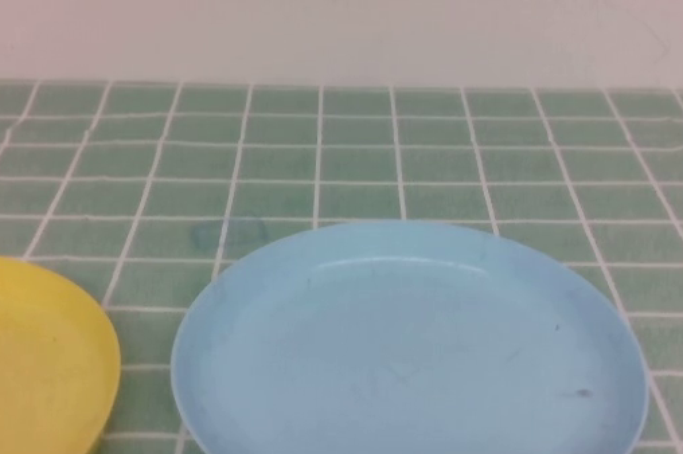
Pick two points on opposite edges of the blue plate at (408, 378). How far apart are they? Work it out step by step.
Physical size ≈ 18.7 cm
Edges: (171, 353), (647, 411)
Apparent size = √((647 − 171)² + (411 − 353)²) = 480 px
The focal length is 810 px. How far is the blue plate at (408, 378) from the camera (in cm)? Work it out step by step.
Distance = focal length × physical size ÷ apparent size = 810 × 18.7 ÷ 480 = 31.6 cm
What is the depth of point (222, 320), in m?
0.360
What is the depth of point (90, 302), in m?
0.361
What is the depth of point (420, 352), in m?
0.354
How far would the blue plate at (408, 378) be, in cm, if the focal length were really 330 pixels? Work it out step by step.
Distance = focal length × physical size ÷ apparent size = 330 × 18.7 ÷ 480 = 12.9 cm
